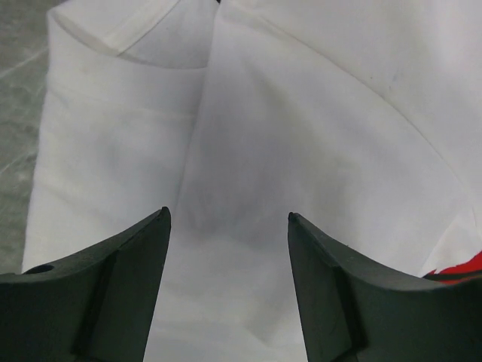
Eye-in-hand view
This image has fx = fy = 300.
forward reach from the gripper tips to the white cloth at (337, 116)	61 millimetres
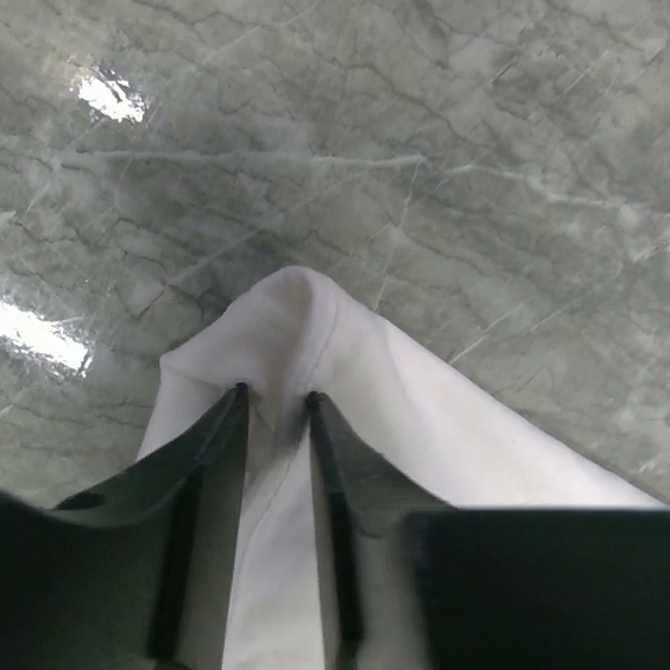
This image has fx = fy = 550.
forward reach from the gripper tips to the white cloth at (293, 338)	15 millimetres
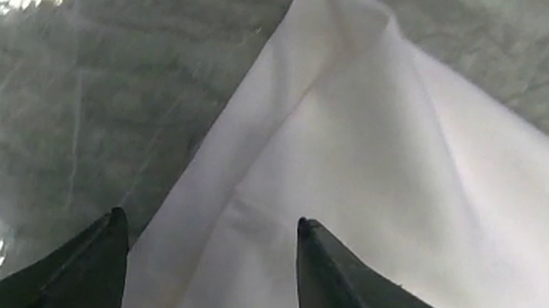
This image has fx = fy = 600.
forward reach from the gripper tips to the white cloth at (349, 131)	31 millimetres
